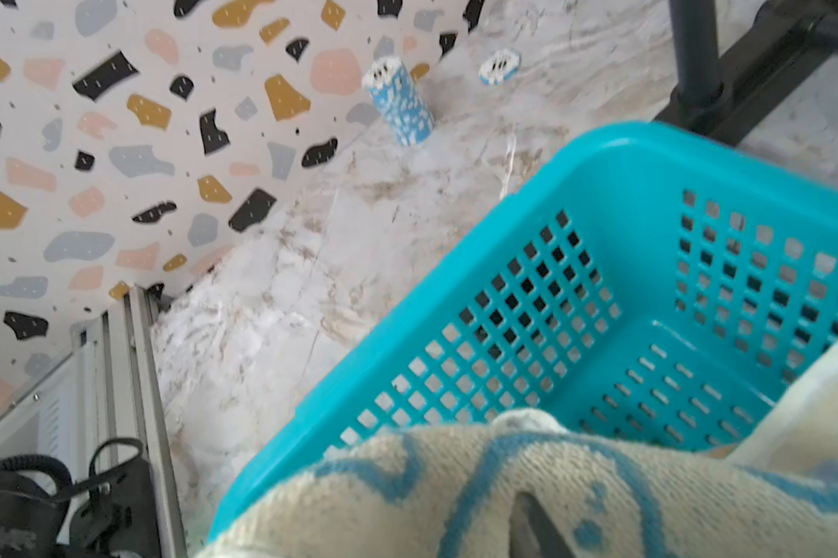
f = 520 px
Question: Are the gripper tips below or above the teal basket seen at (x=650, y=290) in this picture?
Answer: In the picture, the gripper tips are below the teal basket seen at (x=650, y=290).

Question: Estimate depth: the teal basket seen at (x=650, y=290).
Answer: Looks like 10.6in.

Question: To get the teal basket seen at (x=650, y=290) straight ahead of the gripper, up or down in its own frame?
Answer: Move the gripper down.

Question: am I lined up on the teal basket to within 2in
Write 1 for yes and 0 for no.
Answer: 0

